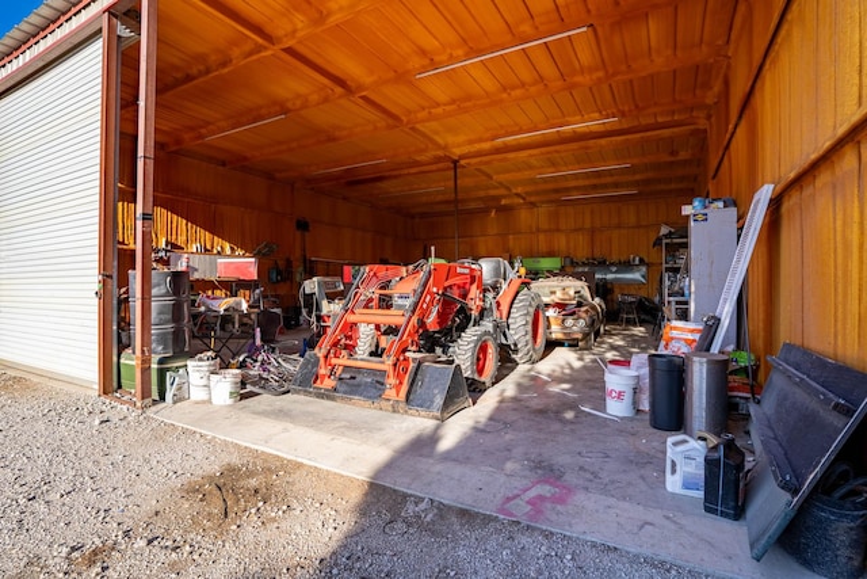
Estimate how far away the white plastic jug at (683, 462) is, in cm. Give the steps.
Endpoints: (686, 434), (686, 496)
Physical size ≈ 35.1 cm
Size in pixels = 496 - 434 = 62 px
Focal length ≈ 420 px
Depth = focal length * physical size / size in pixels = 420 * 35.1 / 62 = 237.8 cm
